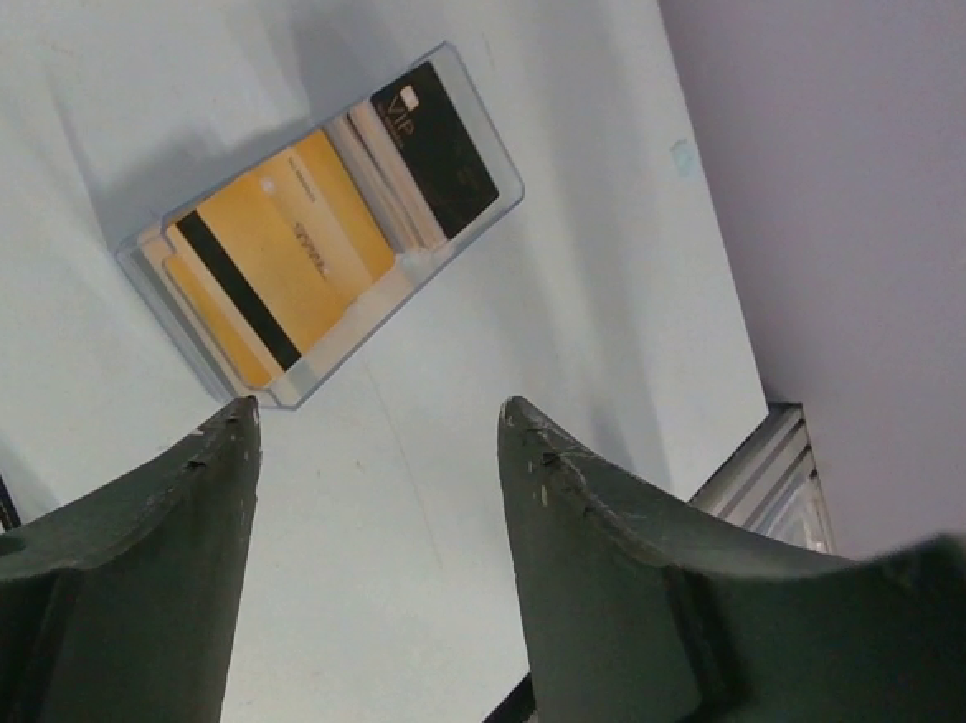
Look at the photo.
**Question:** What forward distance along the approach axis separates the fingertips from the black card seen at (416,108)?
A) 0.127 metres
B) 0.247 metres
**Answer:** B)

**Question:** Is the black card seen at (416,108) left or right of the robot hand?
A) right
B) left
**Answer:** A)

